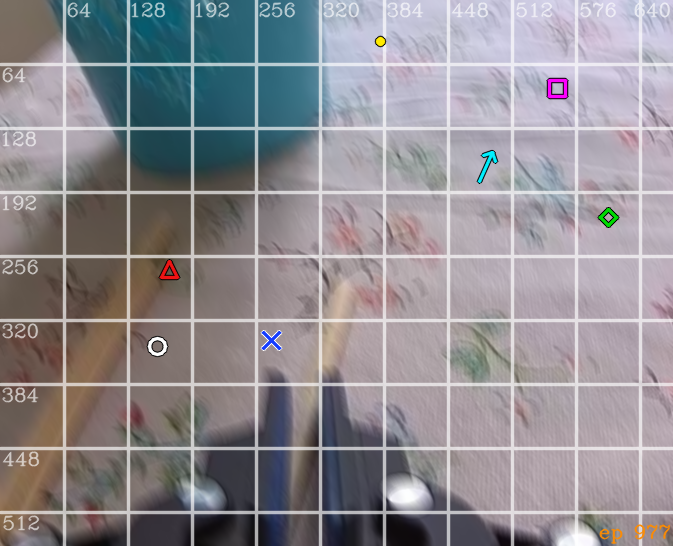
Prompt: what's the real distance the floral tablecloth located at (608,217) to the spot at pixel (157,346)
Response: 5.9 inches or so.

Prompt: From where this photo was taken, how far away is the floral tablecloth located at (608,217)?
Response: Looks like 6.5 inches.

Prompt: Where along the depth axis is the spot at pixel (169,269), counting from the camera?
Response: Roughly 6.9 inches.

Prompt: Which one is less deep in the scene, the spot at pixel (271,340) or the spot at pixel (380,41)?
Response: The spot at pixel (271,340).

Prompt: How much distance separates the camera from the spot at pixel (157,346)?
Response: About 6.0 inches from the camera.

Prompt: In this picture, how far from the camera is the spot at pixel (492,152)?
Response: Depth: 7.8 inches.

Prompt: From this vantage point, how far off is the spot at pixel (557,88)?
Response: About 8.9 inches.

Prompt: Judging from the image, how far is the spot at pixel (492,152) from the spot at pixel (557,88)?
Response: That's roughly 2.5 inches.

